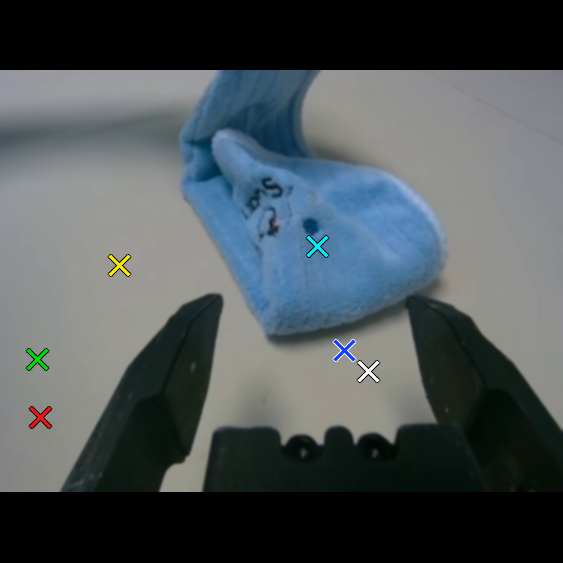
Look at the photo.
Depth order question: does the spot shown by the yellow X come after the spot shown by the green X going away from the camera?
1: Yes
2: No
1: Yes
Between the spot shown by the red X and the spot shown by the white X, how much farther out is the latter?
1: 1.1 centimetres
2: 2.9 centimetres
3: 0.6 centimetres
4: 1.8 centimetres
2: 2.9 centimetres
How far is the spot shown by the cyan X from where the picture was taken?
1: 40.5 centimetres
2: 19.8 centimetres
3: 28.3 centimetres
2: 19.8 centimetres
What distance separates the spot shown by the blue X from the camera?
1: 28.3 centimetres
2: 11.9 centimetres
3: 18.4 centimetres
3: 18.4 centimetres
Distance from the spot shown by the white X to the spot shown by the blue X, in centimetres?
1.6 centimetres.
